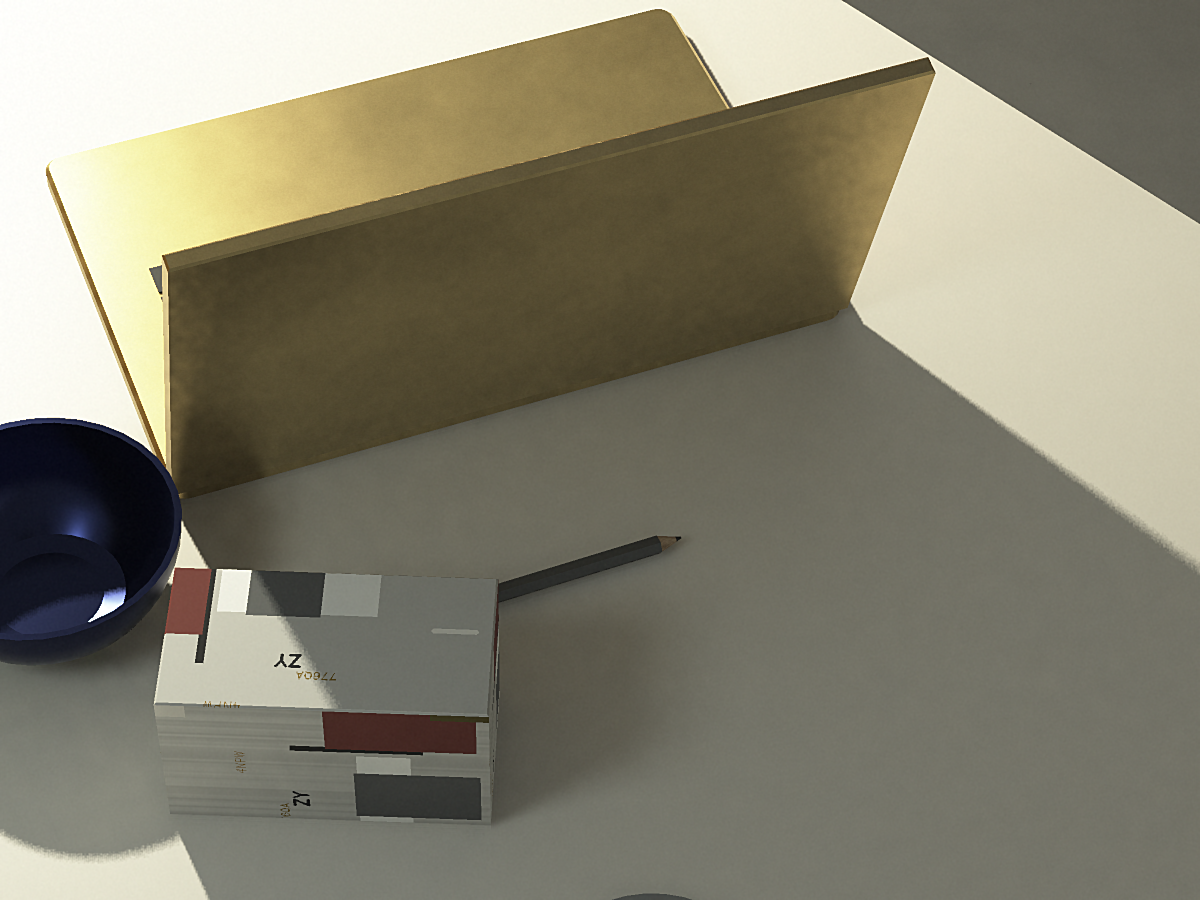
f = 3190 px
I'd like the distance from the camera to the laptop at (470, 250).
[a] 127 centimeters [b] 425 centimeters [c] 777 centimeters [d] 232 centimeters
[a]
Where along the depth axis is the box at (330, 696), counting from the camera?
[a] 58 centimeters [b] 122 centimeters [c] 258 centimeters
[b]
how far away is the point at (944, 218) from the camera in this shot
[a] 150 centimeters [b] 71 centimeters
[a]
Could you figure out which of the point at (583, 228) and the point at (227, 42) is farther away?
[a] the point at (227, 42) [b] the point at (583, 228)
[a]
